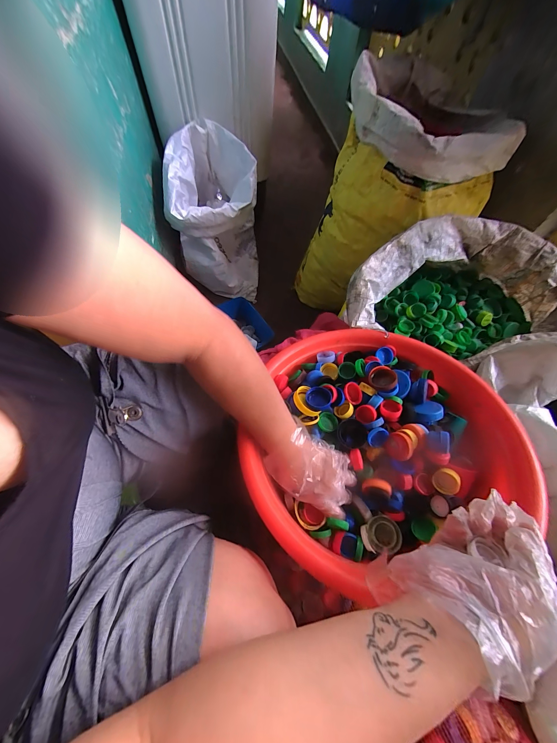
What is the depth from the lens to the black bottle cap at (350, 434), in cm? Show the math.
Edge pixels: (349, 418), (349, 450)
Actual span across the line of sight ≈ 4.9 cm
Apparent span = 450 - 418 = 32 px
Focal length ≈ 260 px
Depth = focal length · actual span / apparent span = 260 · 4.9 / 32 = 39.8 cm
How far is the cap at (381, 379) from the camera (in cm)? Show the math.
Edge pixels: (368, 379), (397, 379)
Actual span across the line of sight ≈ 4.6 cm
Apparent span = 397 - 368 = 29 px
Depth = focal length · actual span / apparent span = 260 · 4.6 / 29 = 41.2 cm
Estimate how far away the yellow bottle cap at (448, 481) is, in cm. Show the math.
Edge pixels: (431, 481), (461, 481)
Actual span across the line of sight ≈ 4.2 cm
Apparent span = 461 - 431 = 30 px
Depth = focal length · actual span / apparent span = 260 · 4.2 / 30 = 36.4 cm
